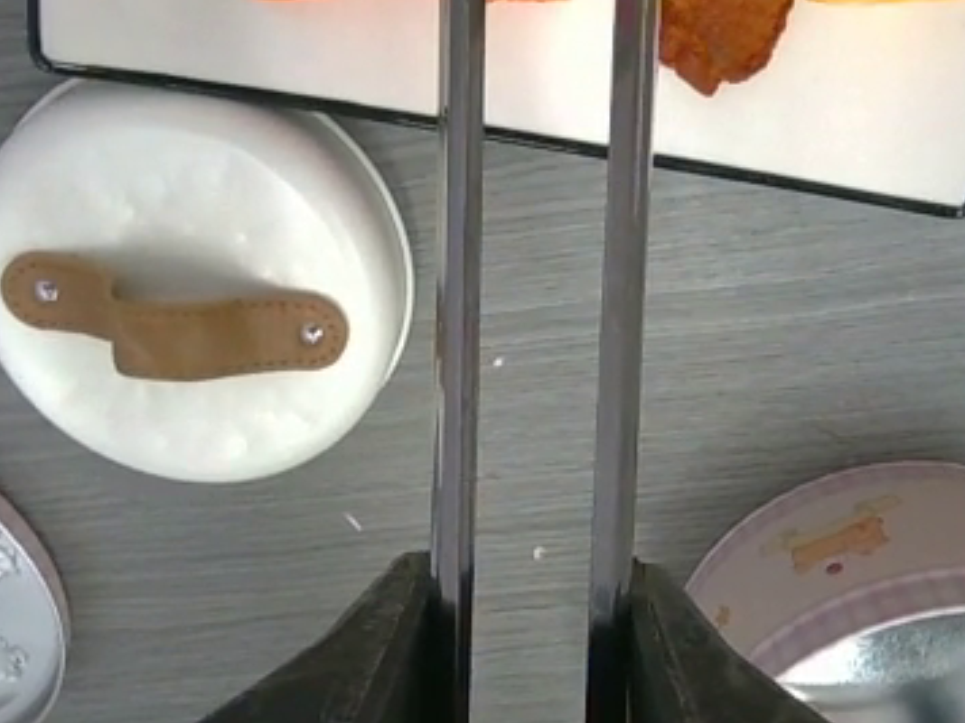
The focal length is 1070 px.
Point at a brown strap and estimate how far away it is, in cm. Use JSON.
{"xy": [55, 291], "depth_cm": 25.3}
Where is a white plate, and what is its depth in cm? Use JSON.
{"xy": [879, 101], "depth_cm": 23.6}
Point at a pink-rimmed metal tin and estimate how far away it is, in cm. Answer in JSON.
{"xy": [922, 599], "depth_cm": 25.8}
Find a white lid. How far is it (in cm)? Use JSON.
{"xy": [199, 196], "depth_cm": 24.3}
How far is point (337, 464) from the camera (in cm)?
30.9
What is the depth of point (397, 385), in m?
0.30
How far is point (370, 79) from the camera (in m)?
0.24
